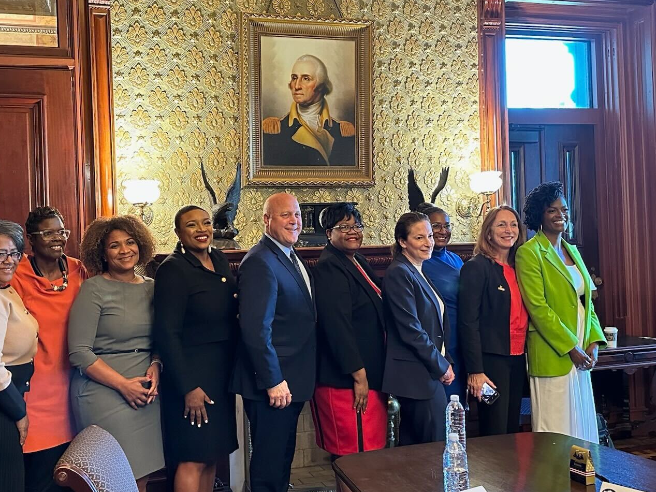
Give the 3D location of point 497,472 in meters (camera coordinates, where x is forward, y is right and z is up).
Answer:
(2.46, 0.54, -0.72)

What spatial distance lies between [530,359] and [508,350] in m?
0.17

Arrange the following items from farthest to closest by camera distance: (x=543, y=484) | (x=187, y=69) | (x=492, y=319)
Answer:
1. (x=187, y=69)
2. (x=492, y=319)
3. (x=543, y=484)

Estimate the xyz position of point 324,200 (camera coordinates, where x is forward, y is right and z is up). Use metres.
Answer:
(5.11, -0.02, 0.31)

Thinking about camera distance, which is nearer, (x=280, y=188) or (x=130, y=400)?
(x=130, y=400)

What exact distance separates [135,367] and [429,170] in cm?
276

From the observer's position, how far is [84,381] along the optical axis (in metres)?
3.21

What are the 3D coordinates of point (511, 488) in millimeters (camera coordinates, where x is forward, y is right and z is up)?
(2289, 543, -718)

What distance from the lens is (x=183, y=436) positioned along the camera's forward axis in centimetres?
340

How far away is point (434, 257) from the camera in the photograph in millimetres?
4389

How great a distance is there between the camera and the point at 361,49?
5.17 metres

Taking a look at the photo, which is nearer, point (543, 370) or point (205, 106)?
point (543, 370)

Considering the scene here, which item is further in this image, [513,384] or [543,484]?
[513,384]

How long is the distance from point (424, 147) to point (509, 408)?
1989 mm

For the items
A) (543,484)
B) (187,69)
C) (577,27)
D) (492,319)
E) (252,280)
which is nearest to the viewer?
(543,484)

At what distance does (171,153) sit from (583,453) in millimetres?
3210

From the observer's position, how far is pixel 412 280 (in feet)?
12.0

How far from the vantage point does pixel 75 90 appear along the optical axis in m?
4.55

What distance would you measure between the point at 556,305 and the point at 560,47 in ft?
9.27

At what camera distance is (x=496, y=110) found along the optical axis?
17.9 ft

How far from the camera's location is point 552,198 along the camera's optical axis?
13.6ft

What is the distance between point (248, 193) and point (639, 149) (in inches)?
124

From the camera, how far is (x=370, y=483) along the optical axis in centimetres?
237
